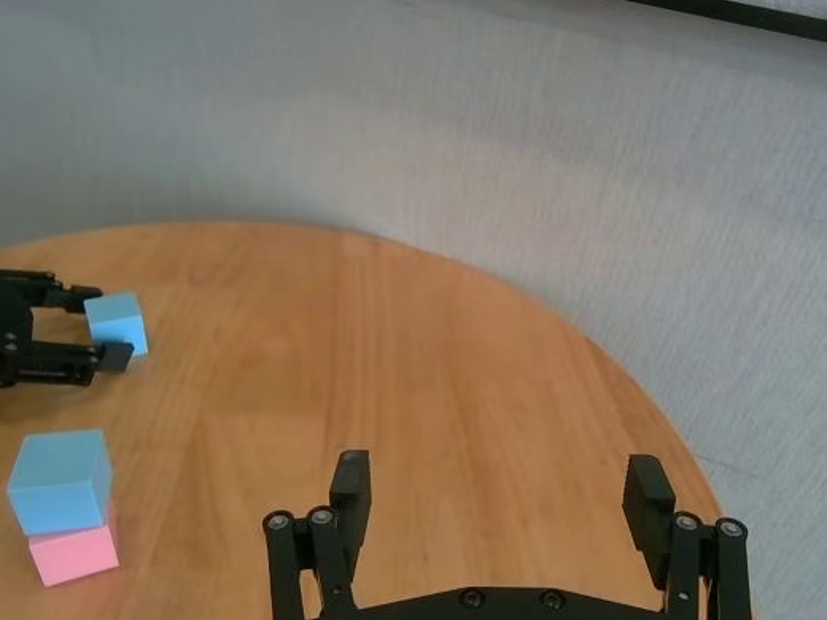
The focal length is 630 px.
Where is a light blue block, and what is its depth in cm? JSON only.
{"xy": [61, 480], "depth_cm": 25.5}
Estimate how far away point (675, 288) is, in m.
0.50
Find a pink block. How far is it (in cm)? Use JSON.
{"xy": [64, 557], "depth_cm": 27.1}
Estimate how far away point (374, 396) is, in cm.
40.8
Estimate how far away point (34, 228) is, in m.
0.78
